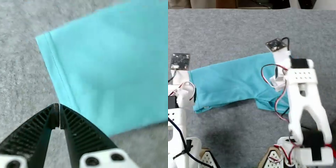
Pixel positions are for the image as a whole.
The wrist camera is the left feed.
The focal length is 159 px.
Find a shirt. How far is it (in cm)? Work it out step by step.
Location: (115, 69)
Edges: (105, 8), (137, 127)
Apparent size = √((137 − 105)² + (127 − 8)²) = 123 px
Physical size ≈ 15.2 cm
Depth = focal length × physical size ÷ apparent size = 159 × 15.2 ÷ 123 = 19.6 cm
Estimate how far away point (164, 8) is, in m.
0.193
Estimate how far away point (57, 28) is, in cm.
20.8
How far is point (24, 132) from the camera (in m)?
0.094
